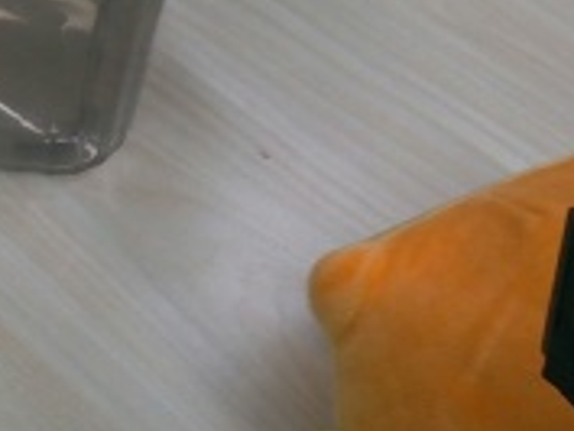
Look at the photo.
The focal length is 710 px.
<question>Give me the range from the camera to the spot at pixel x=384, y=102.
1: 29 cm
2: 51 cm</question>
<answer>1: 29 cm</answer>
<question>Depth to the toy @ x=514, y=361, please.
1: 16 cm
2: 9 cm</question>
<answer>1: 16 cm</answer>
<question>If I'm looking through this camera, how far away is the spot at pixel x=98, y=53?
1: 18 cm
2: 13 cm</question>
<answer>1: 18 cm</answer>
